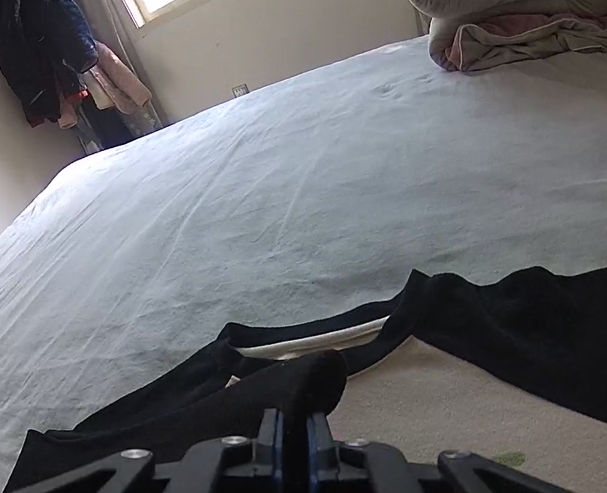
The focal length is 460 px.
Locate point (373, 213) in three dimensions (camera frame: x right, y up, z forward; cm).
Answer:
(6.8, 3.3, 44.8)

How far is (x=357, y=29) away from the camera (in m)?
2.158

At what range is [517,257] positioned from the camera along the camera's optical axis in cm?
31.4

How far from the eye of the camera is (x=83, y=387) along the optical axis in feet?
1.291

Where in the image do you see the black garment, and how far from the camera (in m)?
[598, 332], 0.227 m

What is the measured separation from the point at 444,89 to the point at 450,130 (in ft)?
0.642

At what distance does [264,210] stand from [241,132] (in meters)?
0.439

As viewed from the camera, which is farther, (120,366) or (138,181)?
(138,181)

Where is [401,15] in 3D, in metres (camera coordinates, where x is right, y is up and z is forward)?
(0.489, 1.179, 2.072)

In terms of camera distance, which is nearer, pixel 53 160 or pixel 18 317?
pixel 18 317

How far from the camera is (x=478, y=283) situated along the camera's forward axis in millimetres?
310

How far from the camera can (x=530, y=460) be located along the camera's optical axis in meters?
0.187

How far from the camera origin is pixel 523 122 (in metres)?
0.502

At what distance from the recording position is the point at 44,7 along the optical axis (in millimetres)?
1870

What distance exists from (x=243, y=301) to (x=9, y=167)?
2300mm

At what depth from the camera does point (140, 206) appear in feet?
2.691

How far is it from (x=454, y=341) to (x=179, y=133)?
3.970 feet

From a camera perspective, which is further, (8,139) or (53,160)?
(53,160)
